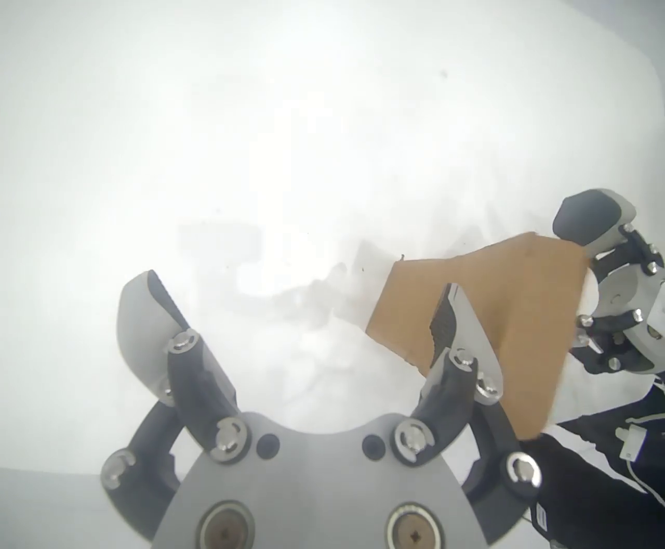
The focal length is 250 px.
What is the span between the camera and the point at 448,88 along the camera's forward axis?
0.261m

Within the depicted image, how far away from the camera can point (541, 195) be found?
290 mm

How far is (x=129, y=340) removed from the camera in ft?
0.237

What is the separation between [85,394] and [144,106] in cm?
25.6

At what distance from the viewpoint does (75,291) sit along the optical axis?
0.653 ft

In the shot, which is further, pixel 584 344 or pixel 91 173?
pixel 91 173

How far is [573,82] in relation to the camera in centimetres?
29.9

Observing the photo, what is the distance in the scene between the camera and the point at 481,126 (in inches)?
10.64

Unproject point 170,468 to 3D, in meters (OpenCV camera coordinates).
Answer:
(-0.046, 0.059, 0.071)

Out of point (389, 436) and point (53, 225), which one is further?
point (53, 225)

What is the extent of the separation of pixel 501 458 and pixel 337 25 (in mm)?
348

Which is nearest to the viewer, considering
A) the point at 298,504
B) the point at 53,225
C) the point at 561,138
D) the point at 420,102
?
the point at 298,504

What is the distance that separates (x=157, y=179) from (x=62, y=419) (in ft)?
0.743

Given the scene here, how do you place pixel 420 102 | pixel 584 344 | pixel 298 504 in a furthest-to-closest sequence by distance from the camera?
pixel 420 102 > pixel 584 344 > pixel 298 504

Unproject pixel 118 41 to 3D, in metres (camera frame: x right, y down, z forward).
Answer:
(-0.185, -0.210, 0.199)

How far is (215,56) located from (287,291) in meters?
0.226

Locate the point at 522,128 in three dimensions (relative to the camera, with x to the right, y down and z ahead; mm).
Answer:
(240, -175, 282)

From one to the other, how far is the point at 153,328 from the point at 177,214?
17.2 cm

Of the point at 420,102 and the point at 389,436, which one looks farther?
the point at 420,102

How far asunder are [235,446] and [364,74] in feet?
1.021

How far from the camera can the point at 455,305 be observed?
0.102 metres

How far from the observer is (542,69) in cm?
28.7

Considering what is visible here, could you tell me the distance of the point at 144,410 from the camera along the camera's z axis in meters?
0.210
